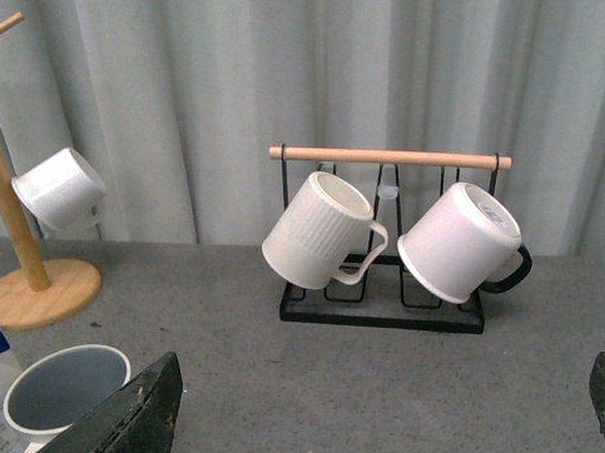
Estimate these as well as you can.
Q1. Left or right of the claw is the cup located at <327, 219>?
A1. Left.

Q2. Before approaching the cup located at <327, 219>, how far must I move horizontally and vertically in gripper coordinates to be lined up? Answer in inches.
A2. Left 0.7 in; down 5.5 in.

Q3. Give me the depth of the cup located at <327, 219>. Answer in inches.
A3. About 18.6 in.

